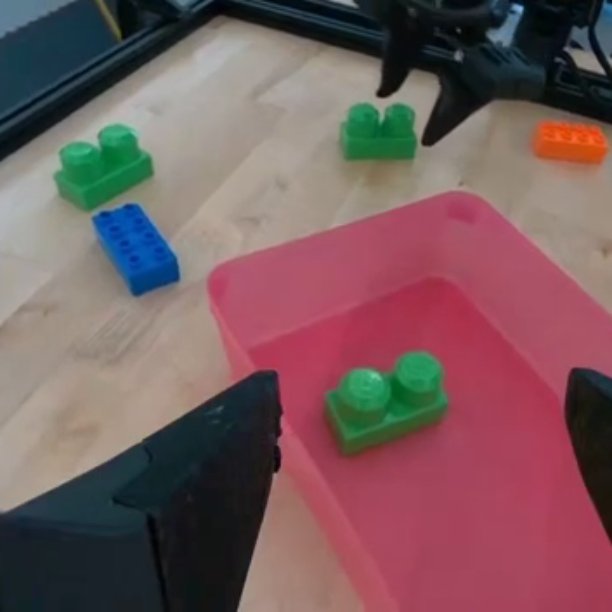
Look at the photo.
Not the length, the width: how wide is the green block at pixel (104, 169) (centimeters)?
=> Somewhere near 4.0 centimeters.
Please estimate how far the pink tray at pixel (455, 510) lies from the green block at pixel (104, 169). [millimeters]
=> That's roughly 329 millimeters.
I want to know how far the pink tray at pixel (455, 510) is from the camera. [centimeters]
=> Estimated at 28.5 centimeters.
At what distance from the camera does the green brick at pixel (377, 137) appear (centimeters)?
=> It's about 48.1 centimeters away.
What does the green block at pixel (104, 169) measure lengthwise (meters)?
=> I'd guess 0.063 meters.
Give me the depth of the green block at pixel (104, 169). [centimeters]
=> Approximately 40.1 centimeters.
